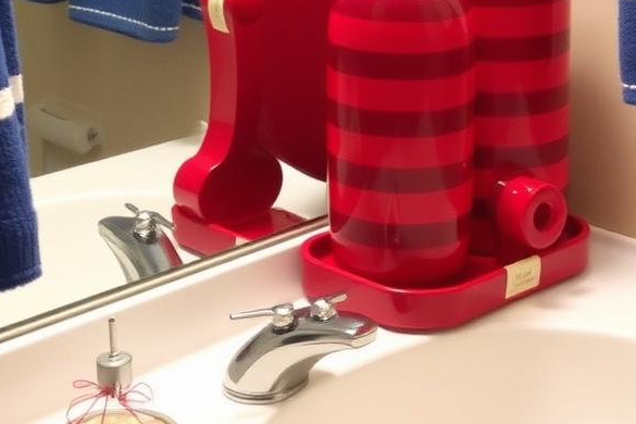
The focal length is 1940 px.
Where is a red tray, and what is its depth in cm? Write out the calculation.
Pixel: (444, 299)
Opposite edges: (308, 296), (583, 270)
Size in pixels = √((583 - 308)² + (296 - 270)²) = 276 px
Physical size ≈ 17.7 cm
Depth = focal length · physical size / size in pixels = 1940 · 17.7 / 276 = 124.4 cm
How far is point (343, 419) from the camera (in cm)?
115.9
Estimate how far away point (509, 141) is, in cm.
129.8
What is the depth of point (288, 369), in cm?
113.8
